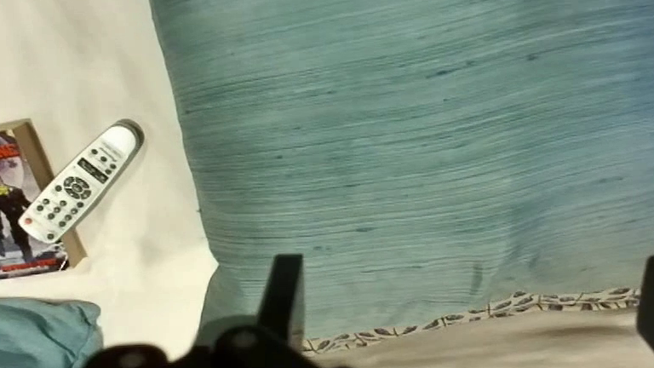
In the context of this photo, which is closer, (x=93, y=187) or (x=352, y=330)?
(x=352, y=330)

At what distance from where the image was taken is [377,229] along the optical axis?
35.1 centimetres

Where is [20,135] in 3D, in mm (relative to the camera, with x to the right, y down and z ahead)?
(-331, -52, 691)

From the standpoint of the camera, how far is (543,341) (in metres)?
0.612

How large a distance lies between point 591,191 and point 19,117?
612mm

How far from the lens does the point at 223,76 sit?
358 millimetres

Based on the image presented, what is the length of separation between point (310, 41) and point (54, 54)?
437 mm

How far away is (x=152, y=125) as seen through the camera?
2.260 feet

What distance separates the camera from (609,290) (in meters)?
0.382

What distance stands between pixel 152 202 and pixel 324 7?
0.449 meters

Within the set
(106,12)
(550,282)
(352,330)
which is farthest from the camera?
(106,12)

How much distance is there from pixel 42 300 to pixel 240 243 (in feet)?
1.703

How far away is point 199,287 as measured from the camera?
0.752 meters

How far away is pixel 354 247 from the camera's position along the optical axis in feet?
1.174

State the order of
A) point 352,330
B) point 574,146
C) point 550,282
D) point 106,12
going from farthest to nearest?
point 106,12, point 352,330, point 550,282, point 574,146

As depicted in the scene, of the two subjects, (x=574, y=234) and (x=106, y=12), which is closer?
(x=574, y=234)

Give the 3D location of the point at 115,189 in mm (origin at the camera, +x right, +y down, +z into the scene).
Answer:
(-240, 7, 721)

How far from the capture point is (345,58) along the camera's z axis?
0.335 m

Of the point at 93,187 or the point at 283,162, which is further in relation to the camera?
the point at 93,187

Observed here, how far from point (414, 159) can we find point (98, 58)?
1.486 feet

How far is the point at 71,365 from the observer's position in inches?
30.56

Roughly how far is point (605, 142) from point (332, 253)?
162 millimetres

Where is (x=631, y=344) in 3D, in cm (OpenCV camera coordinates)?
(29.2, 15.4, 58.3)
